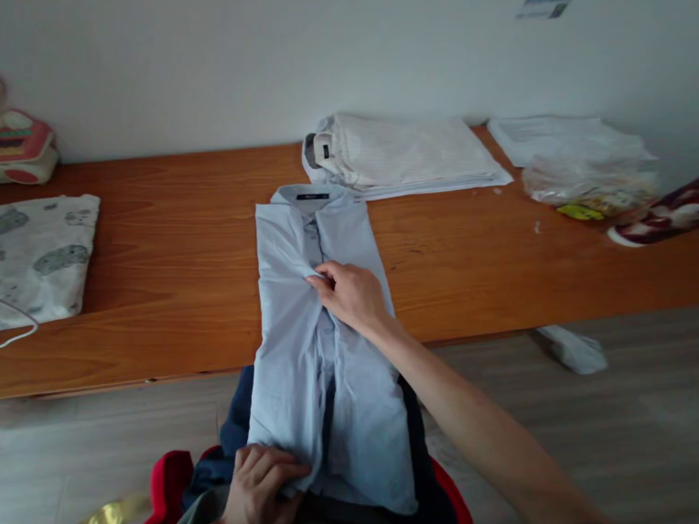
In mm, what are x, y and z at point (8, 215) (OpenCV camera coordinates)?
(-611, -115, 411)

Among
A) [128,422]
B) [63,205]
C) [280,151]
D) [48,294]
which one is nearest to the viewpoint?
[48,294]

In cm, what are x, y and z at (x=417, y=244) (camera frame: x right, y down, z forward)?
(10.8, -3.6, 51.8)

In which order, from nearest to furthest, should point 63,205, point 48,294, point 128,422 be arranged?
1. point 48,294
2. point 63,205
3. point 128,422

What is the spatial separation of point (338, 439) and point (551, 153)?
2.392ft

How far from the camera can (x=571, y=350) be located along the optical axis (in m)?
0.998

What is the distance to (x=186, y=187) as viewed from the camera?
0.523 meters

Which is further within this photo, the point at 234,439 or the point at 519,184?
the point at 519,184

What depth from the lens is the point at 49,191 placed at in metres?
0.478

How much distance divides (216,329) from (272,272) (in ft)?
0.458

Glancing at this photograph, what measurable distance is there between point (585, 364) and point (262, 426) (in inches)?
40.99

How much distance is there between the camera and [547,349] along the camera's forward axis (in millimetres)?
1000

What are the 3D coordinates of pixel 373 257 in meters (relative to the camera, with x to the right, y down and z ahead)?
(0.034, -0.009, 0.484)

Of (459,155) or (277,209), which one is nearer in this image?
(277,209)

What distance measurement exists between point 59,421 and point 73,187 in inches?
34.90

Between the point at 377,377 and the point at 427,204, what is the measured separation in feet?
1.363

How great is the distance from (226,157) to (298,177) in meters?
0.171

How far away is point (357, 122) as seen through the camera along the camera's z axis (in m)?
0.615

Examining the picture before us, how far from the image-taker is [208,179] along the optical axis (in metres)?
0.544

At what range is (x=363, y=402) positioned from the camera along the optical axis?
389 millimetres

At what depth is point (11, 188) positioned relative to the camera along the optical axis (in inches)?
18.41

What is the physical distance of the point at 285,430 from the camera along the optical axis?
0.353 m

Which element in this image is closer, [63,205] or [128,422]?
[63,205]
